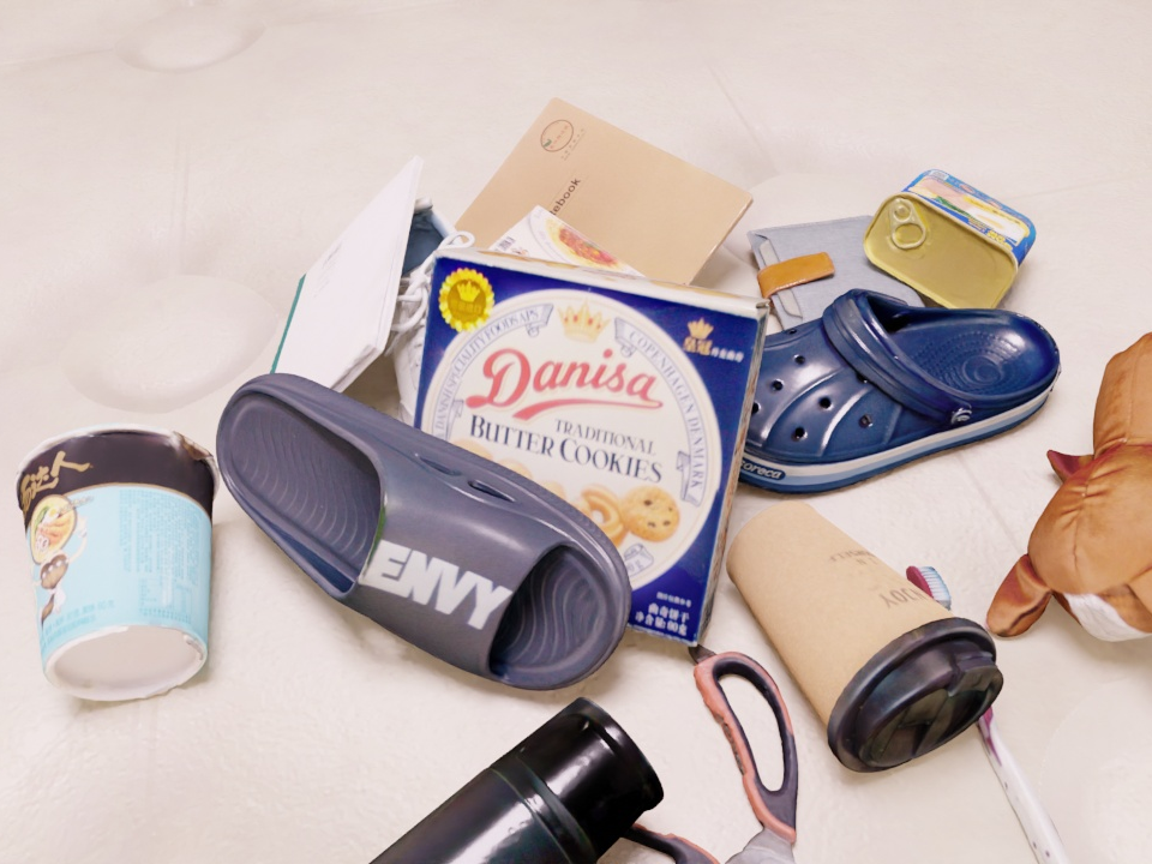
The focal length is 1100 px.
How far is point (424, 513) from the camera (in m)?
0.53
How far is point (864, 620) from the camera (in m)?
0.51
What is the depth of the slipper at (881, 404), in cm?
67.5
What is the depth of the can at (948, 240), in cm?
77.2
